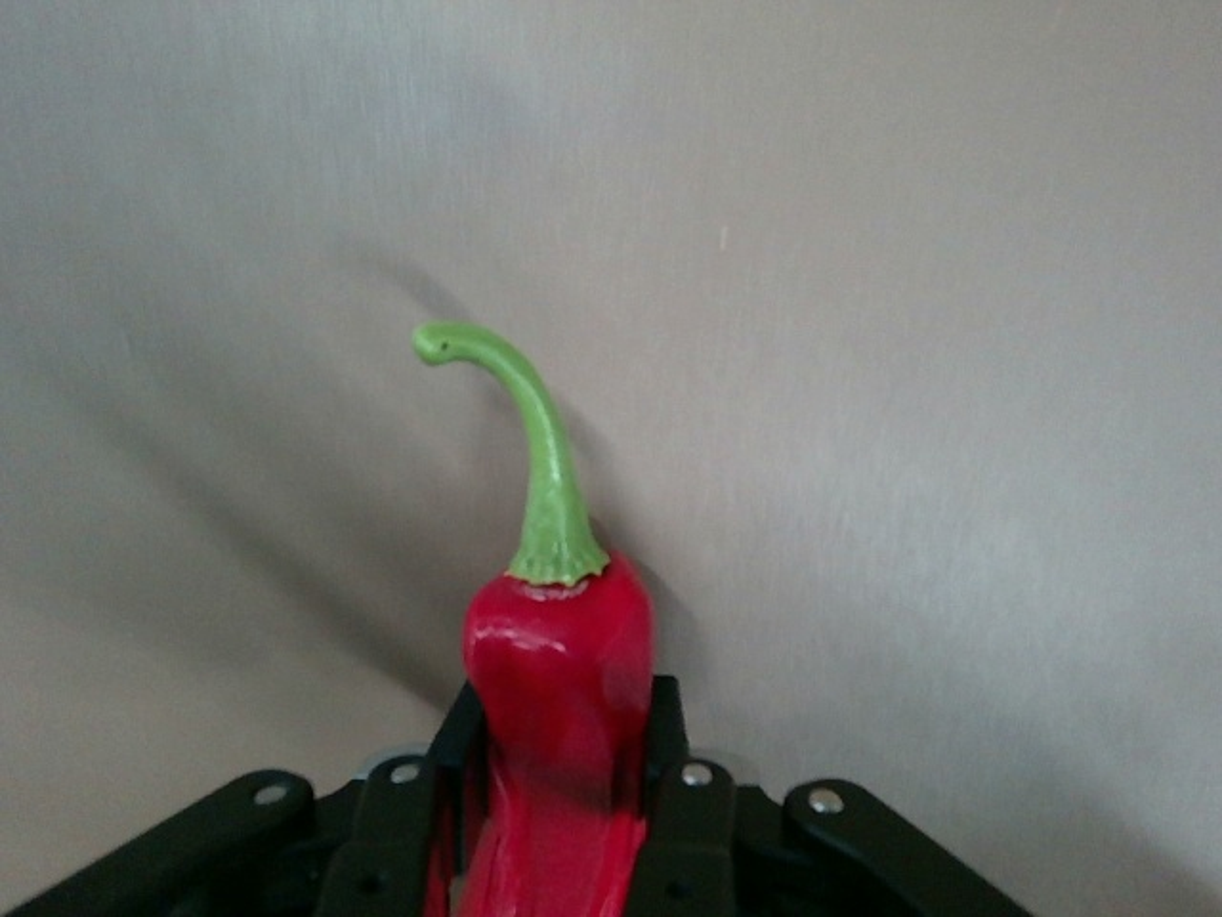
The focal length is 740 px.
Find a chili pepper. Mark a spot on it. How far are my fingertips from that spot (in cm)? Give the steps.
Where the fingertips would meet: at (570, 746), depth ≈ 16.4 cm
Chili pepper: at (558, 635), depth ≈ 12.5 cm
Ahead = object depth - fingertip depth = 12.5 - 16.4 = -3.9 cm
Right of the fingertips ≈ 0.0 cm
Down from the fingertips ≈ -3.4 cm
Straight-line distance = √(ahead² + right² + down²) = √((-3.9)² + 0.0² + (-3.4)²) = 5.2 cm
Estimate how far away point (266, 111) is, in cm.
14.1
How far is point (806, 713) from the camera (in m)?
0.16
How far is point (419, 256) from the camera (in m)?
0.14
